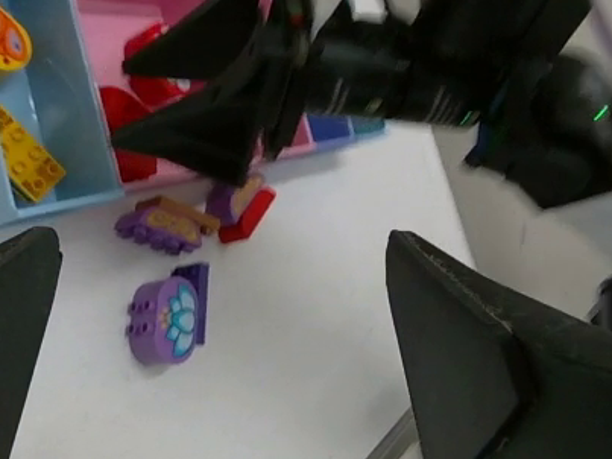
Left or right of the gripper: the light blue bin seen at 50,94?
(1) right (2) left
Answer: 2
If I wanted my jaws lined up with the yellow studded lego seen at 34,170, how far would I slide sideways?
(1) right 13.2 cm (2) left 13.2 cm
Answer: 2
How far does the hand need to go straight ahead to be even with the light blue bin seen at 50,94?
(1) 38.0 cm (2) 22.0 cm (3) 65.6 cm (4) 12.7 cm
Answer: 2
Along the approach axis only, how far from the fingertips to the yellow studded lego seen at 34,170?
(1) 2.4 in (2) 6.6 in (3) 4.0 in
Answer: 2
